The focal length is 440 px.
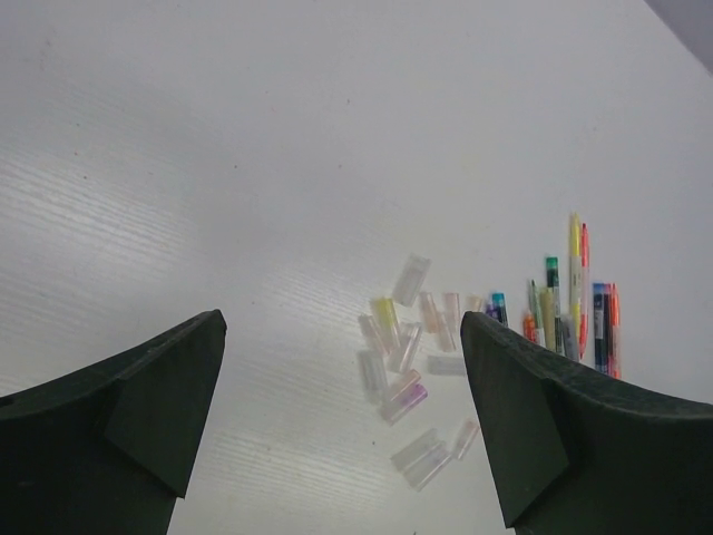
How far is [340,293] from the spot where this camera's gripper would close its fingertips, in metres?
0.171

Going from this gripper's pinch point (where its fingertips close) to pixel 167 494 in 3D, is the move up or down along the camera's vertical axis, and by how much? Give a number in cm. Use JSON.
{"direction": "down", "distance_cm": 3.9}

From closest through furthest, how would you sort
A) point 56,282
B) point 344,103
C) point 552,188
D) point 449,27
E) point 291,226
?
1. point 56,282
2. point 291,226
3. point 344,103
4. point 449,27
5. point 552,188

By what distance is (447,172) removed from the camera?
14.48 inches

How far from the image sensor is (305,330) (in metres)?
0.308

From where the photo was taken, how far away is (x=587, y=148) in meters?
0.452

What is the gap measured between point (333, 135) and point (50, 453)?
0.940 ft

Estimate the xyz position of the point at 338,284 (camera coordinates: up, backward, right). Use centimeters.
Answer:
(-0.8, -32.0, -1.6)

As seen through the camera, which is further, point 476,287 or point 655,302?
point 655,302

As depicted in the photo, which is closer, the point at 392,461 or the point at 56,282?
the point at 56,282

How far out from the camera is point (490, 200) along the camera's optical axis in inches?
15.32

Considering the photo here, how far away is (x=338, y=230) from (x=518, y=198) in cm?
18.7

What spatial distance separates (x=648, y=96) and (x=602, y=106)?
93 mm

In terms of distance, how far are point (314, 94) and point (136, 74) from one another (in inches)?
4.58

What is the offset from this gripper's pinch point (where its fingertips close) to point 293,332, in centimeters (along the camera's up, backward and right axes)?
(-2.5, -15.4, -4.0)

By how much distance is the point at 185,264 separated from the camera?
0.273 metres

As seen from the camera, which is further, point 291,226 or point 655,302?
point 655,302

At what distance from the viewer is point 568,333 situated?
0.425 meters

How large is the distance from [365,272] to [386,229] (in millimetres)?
38

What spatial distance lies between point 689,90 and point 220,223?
0.606 metres

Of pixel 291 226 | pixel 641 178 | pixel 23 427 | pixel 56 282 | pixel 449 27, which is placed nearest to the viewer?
pixel 23 427

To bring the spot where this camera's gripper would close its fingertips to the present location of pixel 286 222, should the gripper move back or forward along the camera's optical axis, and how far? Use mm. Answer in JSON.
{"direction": "forward", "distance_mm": 154}

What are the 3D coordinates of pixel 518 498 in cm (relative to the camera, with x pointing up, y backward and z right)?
(-5.3, -10.2, 3.7)

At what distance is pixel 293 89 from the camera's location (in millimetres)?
308

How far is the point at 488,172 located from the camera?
1.275 feet

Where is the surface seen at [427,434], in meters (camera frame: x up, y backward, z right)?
(-0.130, -0.353, 0.055)

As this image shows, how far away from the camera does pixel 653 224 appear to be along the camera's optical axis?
1.646 feet
